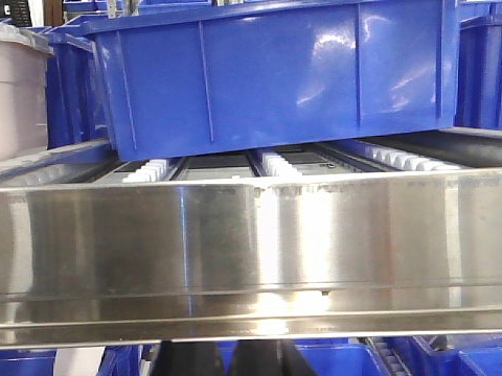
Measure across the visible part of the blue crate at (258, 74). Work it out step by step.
True size ≈ 41.7 cm
Edge pixels: (109, 90), (456, 55)
Size in pixels = √((456 − 109)² + (90 − 55)²) = 349 px
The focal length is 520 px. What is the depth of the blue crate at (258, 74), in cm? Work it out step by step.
Distance from the camera = focal length × true size ÷ size in pixels = 520 × 41.7 ÷ 349 = 62.1 cm
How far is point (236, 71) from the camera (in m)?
0.641
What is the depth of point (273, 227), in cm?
29.8
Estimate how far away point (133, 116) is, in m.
0.654
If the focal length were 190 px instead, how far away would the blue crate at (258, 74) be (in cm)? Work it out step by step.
Distance from the camera = focal length × true size ÷ size in pixels = 190 × 41.7 ÷ 349 = 22.7 cm
